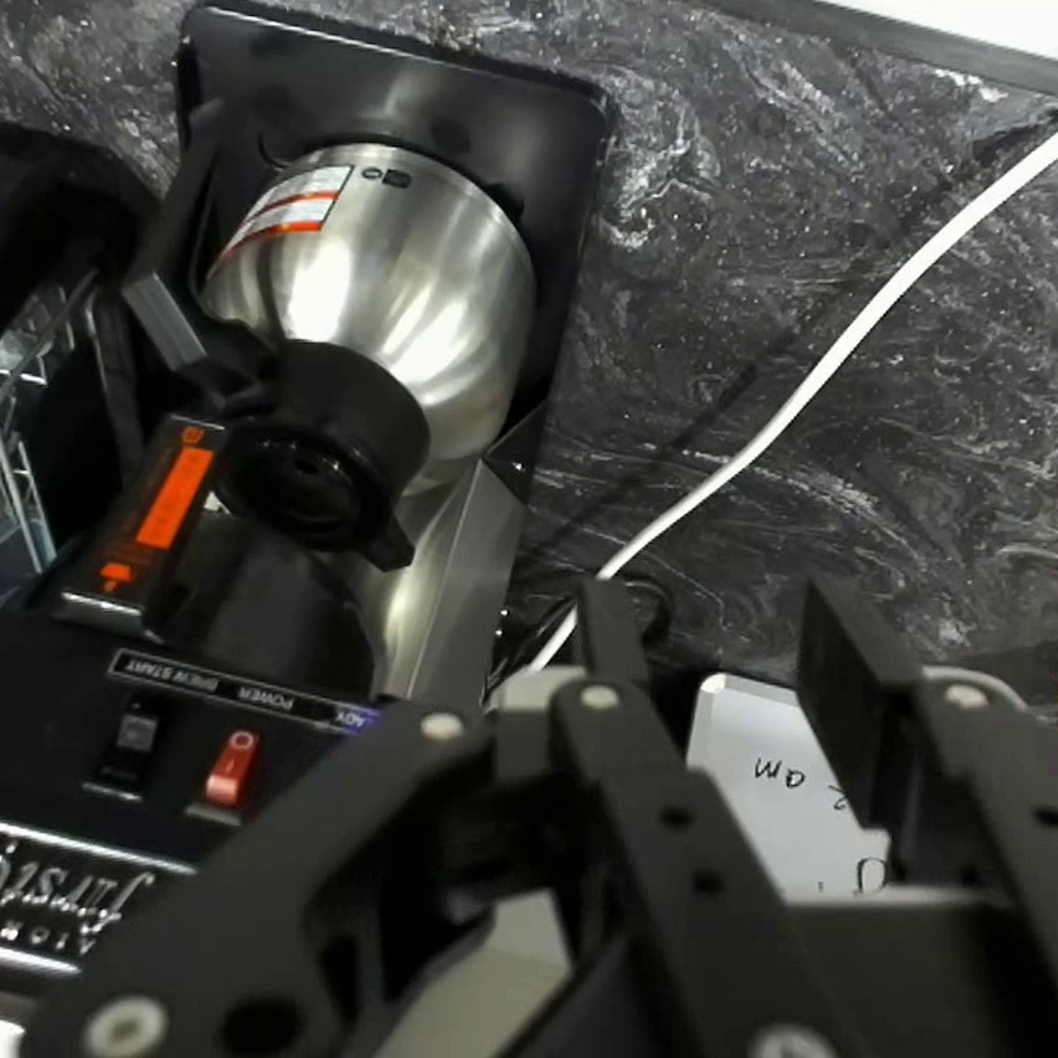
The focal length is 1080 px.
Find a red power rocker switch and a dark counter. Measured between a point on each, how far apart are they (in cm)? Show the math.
Red power rocker switch: at (231, 766), depth ≈ 30.2 cm
Dark counter: at (1038, 443), depth ≈ 64.3 cm
Offset in the image plane ≈ 40.9 cm
Depth offset = 64.3 - 30.2 = 34.1 cm
Distance = √(offset in the image plane² + depth offset²) = √(40.9² + 34.1²) = 53.3 cm
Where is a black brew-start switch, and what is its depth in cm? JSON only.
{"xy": [131, 748], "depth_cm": 30.1}
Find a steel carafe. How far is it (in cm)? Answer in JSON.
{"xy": [391, 271], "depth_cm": 51.0}
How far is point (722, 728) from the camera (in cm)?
87.2
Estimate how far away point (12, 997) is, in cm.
25.9
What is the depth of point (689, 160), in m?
0.549
